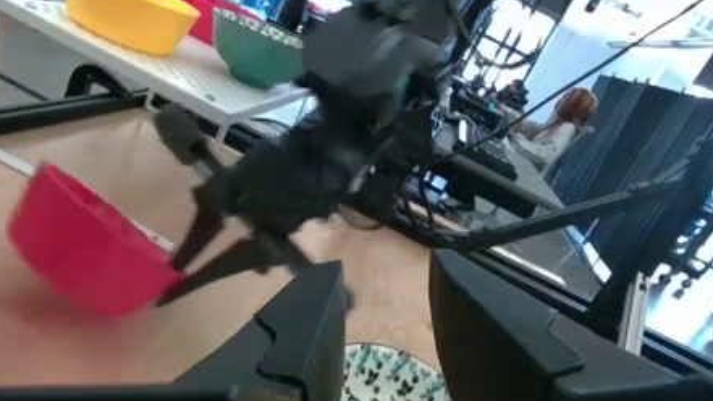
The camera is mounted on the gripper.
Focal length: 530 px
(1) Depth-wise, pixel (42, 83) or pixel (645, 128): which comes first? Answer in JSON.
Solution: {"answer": "pixel (42, 83)"}
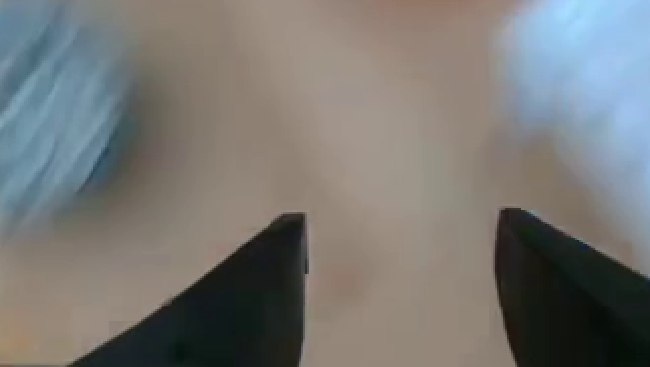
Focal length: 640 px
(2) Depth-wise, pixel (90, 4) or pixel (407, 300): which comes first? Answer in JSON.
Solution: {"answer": "pixel (407, 300)"}
